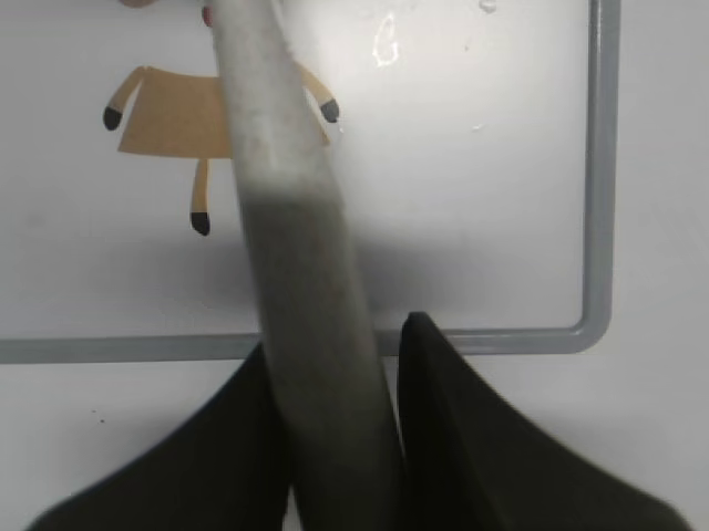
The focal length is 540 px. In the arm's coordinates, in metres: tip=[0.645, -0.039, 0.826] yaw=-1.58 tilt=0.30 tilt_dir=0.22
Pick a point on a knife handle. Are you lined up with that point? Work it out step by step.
Knife handle: at (317, 333)
Going straight down, the gripper lands at: (351, 359)
Offset right in the picture ≈ -0.003 m
Offset up in the picture ≈ 0.016 m
Picture right, in the arm's axes = (cos(yaw), sin(yaw)) = (cos(-1.58), sin(-1.58)) = (-0.009, -1.000)
Picture up, in the arm's axes = (-sin(yaw), cos(yaw)) = (1.000, -0.009)
Move = offset right × picture right + offset up × picture up = -0.003 × (-0.009, -1.000) + 0.016 × (1.000, -0.009) = (0.016, 0.003) m
Target = tip + move = (0.645, -0.039) + (0.016, 0.003) = (0.661, -0.036) m
Length of the move = √(0.016² + 0.003²) = 0.016 m
Lined up (within 0.02 m)? 0.016 < 0.02, so yes
